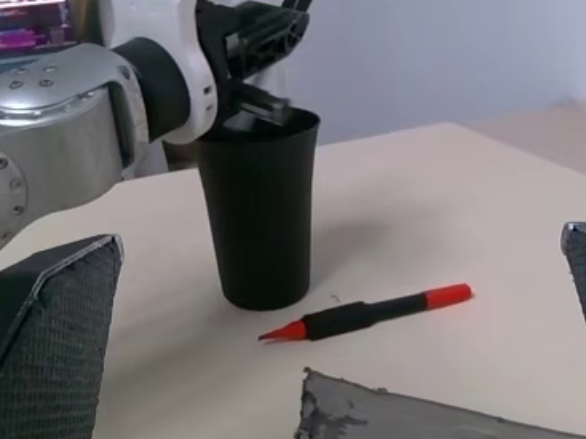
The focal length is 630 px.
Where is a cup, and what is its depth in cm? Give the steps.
Pixel: (267, 238)
Endpoints: (206, 205), (310, 211)
Size in pixels = sqrt((310 - 206)**2 + (211 - 205)**2) = 104 px
Actual size ~ 6.7 cm
Depth = focal length * actual size / size in pixels = 630 * 6.7 / 104 = 40.6 cm
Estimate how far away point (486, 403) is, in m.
0.310
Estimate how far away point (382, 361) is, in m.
0.345
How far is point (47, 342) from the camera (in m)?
0.072
